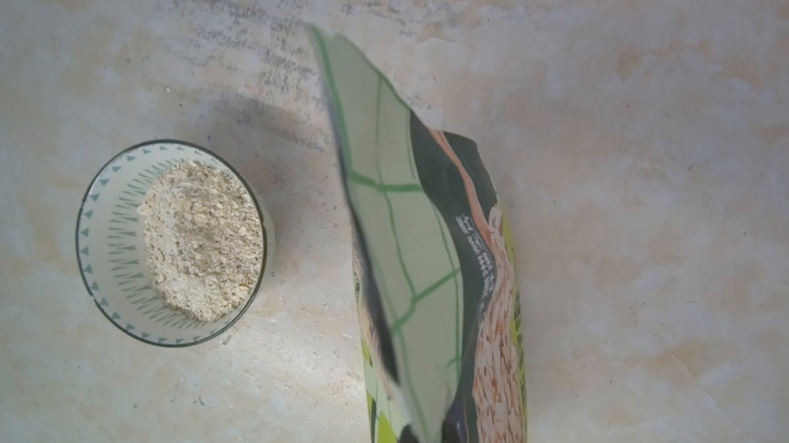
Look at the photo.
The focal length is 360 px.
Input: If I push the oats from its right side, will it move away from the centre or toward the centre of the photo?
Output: Away from the centre.
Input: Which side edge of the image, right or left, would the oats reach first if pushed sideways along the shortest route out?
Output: Left.
